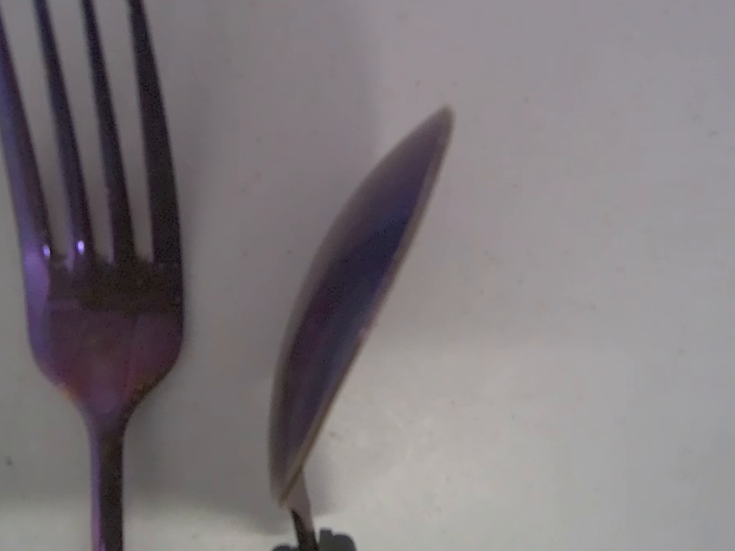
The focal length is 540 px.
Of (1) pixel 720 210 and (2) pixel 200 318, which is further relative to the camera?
(1) pixel 720 210

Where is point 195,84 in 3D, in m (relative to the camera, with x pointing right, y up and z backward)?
(-0.025, 0.026, -0.075)

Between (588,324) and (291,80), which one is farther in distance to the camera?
(588,324)

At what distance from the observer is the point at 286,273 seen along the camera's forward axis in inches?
3.51

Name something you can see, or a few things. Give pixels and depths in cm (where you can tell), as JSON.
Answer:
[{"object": "purple spoon", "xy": [358, 307]}, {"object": "purple fork", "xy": [109, 348], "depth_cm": 8.0}]

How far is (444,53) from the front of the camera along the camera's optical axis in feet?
0.28

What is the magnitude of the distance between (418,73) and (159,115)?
0.04 metres

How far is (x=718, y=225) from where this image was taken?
0.361 feet

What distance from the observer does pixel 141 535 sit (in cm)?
9.7

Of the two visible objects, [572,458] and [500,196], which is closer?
[500,196]

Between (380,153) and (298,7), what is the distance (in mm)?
24

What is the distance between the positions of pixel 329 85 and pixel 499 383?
6.0 cm

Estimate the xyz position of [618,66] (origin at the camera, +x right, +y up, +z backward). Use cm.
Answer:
(3.9, 3.2, -9.4)

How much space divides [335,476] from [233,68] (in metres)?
0.07

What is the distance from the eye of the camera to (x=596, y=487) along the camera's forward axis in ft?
0.40

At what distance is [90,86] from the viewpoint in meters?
0.07

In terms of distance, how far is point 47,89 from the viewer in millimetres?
70

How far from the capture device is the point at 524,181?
0.315 feet
